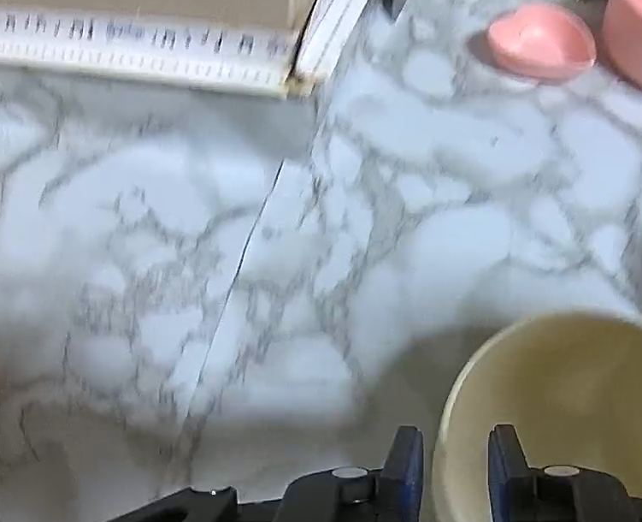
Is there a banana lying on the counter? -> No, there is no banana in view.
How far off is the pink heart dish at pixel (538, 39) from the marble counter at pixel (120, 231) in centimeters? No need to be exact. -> 29 centimeters
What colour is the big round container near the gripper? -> Cream or pale yellow
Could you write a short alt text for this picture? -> A black gripper reaches over a marble-patterned surface with a round container, a small pink dish and the edge of a box in view.
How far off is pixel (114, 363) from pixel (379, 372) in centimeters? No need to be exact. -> 12 centimeters
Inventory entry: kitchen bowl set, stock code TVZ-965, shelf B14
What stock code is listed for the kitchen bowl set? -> TVZ-965
